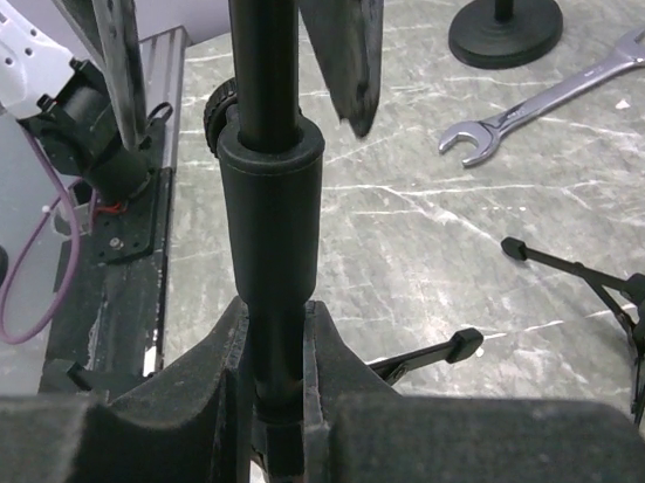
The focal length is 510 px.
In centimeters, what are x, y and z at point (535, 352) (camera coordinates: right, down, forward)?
(14.7, 7.7, 35.6)

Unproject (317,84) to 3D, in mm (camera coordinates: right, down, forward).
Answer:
(-6, -177, 577)

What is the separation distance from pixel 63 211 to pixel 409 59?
16.41 inches

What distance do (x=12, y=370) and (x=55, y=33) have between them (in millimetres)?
494

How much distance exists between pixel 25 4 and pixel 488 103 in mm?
625

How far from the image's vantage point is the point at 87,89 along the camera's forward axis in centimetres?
45.3

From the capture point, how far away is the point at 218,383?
0.273 ft

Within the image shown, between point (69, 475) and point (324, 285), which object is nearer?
point (69, 475)

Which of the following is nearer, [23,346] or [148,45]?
[23,346]

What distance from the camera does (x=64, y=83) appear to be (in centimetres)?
43.7

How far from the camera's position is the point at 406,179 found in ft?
1.537

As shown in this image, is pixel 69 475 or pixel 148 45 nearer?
pixel 69 475

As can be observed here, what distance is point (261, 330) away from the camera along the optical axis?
114mm

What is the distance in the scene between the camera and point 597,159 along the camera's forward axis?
1.395 feet

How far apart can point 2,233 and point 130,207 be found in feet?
0.603

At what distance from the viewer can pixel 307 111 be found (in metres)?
0.557

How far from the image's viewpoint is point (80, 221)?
54.6 cm

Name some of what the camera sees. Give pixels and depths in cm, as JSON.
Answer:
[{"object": "wrench", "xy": [555, 92], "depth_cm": 46.9}]
